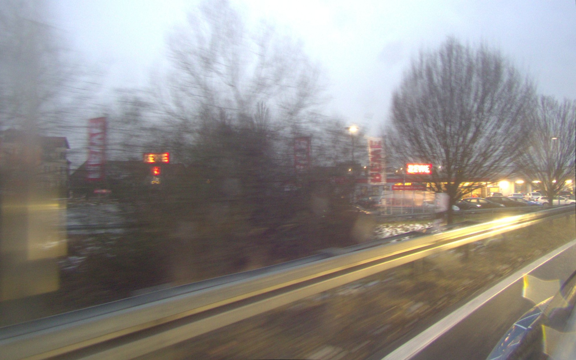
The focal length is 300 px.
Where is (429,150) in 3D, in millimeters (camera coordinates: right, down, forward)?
(6007, -1029, 12299)

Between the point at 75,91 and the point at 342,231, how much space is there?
11483 mm

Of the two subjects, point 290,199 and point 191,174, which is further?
point 290,199

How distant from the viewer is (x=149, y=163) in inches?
166

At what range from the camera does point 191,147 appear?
13.0ft

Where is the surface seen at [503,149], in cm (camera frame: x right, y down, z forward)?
(771, -92, 1047)

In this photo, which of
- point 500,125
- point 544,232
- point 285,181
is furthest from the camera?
point 500,125

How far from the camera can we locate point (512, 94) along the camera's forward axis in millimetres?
10087

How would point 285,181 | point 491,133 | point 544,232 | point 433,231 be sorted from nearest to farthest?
point 285,181 < point 544,232 < point 491,133 < point 433,231

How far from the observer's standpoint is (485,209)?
29.7m

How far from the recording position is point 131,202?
4208 millimetres

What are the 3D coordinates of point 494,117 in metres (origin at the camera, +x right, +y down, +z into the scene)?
(8.12, -2.18, 11.47)

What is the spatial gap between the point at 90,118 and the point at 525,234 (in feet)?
36.9

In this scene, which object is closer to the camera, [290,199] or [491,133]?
[290,199]

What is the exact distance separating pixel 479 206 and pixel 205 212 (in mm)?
34531

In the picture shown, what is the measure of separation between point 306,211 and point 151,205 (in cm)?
266

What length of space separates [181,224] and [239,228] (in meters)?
2.24

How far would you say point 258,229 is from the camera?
44.2ft

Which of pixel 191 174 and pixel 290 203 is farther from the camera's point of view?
pixel 290 203

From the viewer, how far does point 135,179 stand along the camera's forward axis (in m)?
4.26

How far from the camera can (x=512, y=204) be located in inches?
1316

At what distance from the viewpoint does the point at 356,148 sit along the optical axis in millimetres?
6194

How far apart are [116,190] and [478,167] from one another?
13947 mm
